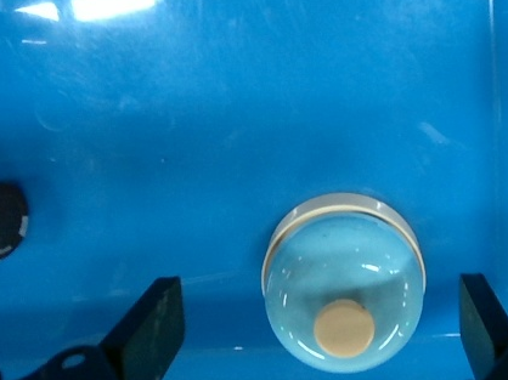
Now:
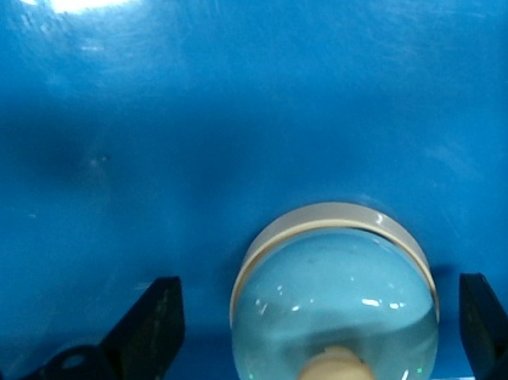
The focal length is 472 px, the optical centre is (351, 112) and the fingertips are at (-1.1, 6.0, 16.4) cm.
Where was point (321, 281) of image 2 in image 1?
[332, 251]
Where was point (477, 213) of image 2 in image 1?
[455, 200]
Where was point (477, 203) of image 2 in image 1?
[455, 192]
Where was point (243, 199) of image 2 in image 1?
[270, 191]
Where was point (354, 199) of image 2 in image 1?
[358, 190]
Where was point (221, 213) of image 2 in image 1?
[253, 202]
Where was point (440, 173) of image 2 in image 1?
[426, 167]
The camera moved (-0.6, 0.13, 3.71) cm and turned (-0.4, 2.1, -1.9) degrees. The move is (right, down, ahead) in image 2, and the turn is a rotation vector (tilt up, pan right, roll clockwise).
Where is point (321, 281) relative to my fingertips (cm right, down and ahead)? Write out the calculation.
In image 1: (332, 251)
Lens distortion: small
With the camera's turn undone = (332, 251) rotated by (0.4, -2.1, 1.9) degrees = (310, 247)
Parallax in y = 247 − 281 = -34 px
Pixels from centre = 247 − 112 = 135 px
Depth = (focal length × move down − pixels from centre × move ahead) ÷ parallax = (472 × 0.13 − 135 × 3.71) ÷ (-34) = (61.36 − 500.85) ÷ (-34) = -439.49 ÷ (-34) = 12.9 cm
Right of the camera = (x − centre x) × depth ÷ focal length = (321 − 351) × 12.9 ÷ 472 = -0.8 cm
Down from the camera = (y − centre y) × depth ÷ focal length = (281 − 112) × 12.9 ÷ 472 = 4.6 cm
From the fingertips = (right, down, depth) − fingertips = (-0.8, 4.6, 12.9) − (-1.1, 6.0, 16.4) = (0.3, -1.4, -3.5) cm
Between the fingers? maybe
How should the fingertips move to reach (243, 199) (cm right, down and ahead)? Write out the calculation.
In image 1: (270, 191)
Lens distortion: small
With the camera's turn undone = (270, 191) rotated by (0.4, -2.1, 1.9) degrees = (250, 185)
Parallax in y = 185 − 199 = -14 px
Pixels from centre = 185 − 112 = 73 px
Depth = (focal length × move down − pixels from centre × move ahead) ÷ parallax = (472 × 0.13 − 73 × 3.71) ÷ (-14) = (61.36 − 270.83) ÷ (-14) = -209.47 ÷ (-14) = 15.0 cm
Right of the camera = (x − centre x) × depth ÷ focal length = (243 − 351) × 15.0 ÷ 472 = -3.4 cm
Down from the camera = (y − centre y) × depth ÷ focal length = (199 − 112) × 15.0 ÷ 472 = 2.8 cm
From the fingertips = (right, down, depth) − fingertips = (-3.4, 2.8, 15.0) − (-1.1, 6.0, 16.4) = (-2.3, -3.2, -1.4) cm
Between the fingers? no
